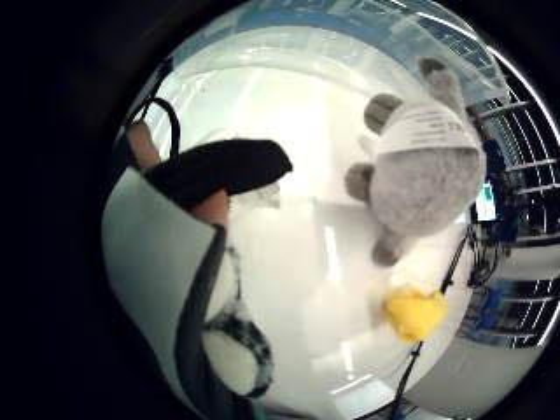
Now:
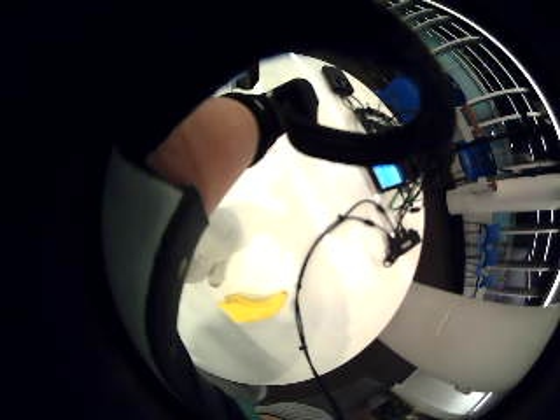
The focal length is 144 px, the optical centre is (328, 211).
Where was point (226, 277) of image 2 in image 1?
[394, 266]
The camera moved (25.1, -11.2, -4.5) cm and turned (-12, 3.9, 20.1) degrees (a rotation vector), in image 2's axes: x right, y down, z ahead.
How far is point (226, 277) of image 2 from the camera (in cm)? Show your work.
Same point in image 1: (394, 266)
Lens distortion: too large to triangulate
Depth by eye ≈ 19.3 cm
